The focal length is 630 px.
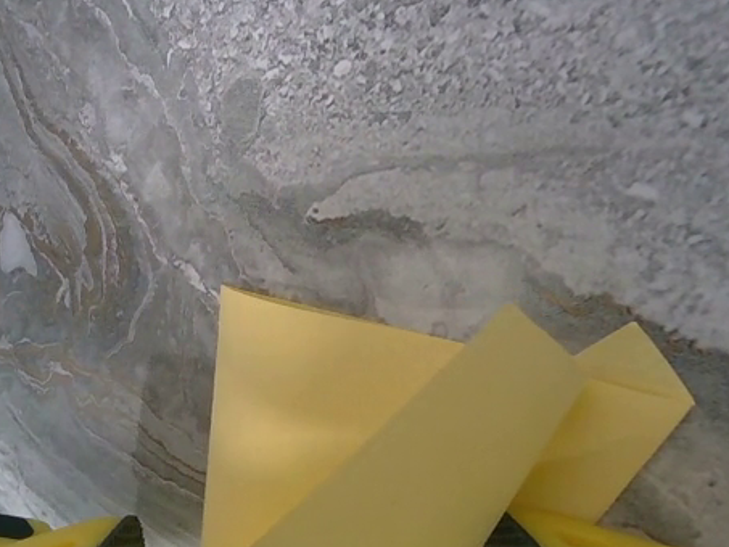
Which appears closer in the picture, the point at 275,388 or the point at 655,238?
the point at 655,238

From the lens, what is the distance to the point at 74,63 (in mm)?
143

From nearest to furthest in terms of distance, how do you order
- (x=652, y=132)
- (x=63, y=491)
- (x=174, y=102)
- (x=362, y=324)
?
(x=652, y=132) < (x=362, y=324) < (x=174, y=102) < (x=63, y=491)

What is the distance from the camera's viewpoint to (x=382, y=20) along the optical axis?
96mm

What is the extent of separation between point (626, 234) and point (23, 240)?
0.506 ft

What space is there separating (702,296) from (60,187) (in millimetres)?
141

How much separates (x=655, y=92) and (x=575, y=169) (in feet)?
0.040

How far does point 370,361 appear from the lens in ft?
0.341

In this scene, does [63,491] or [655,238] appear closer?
[655,238]

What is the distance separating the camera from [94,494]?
16.4 cm

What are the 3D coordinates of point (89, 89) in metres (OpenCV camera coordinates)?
(-0.063, -0.042, 0.140)

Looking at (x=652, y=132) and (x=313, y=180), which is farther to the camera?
(x=313, y=180)

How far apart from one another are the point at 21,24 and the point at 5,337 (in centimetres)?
9.0

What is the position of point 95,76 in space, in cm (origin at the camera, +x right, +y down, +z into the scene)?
(-6.1, -4.4, 13.9)

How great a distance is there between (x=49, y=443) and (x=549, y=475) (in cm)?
14.8

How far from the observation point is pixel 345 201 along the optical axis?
10.4 cm

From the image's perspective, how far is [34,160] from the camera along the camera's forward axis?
159 mm

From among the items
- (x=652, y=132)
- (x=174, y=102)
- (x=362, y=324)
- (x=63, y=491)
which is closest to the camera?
(x=652, y=132)

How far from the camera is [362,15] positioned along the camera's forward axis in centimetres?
9.8

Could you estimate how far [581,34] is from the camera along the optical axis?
8.1 cm

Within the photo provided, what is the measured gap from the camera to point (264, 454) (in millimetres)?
119

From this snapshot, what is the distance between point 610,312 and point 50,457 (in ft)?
0.532

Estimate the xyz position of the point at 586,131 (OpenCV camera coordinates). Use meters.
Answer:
(0.027, -0.018, 0.082)
